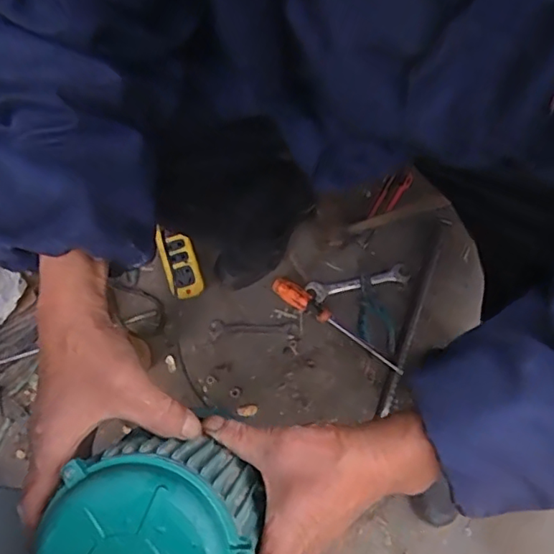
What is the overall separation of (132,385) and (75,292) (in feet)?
0.246

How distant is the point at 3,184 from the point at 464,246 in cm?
79.5

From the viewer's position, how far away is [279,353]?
0.939 m

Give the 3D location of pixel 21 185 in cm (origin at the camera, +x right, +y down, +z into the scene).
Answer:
(-16.9, -6.1, 36.7)

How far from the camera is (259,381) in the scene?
933mm

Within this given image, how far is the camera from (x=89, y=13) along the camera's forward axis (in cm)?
36.2

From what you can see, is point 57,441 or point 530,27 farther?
point 57,441

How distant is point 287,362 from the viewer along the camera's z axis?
93.4 centimetres

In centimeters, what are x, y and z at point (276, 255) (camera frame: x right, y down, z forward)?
(-0.1, -3.8, 96.6)

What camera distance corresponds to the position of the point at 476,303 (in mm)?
987

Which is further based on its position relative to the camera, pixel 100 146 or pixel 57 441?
pixel 100 146

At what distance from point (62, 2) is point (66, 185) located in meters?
0.118

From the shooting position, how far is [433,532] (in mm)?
866

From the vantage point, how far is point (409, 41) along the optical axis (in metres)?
0.299

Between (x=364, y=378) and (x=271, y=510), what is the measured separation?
584mm

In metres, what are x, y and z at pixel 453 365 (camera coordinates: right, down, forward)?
(0.126, 0.063, 0.394)

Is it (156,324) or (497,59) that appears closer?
(497,59)

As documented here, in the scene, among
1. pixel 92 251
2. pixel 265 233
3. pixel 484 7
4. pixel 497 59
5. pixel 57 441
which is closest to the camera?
pixel 484 7

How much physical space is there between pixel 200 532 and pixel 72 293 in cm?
17.0

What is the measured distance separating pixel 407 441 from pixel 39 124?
1.093 feet

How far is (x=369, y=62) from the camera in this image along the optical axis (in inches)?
13.08

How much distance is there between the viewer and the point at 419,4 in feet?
0.914

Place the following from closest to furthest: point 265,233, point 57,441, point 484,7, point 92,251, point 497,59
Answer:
point 484,7 → point 497,59 → point 57,441 → point 92,251 → point 265,233
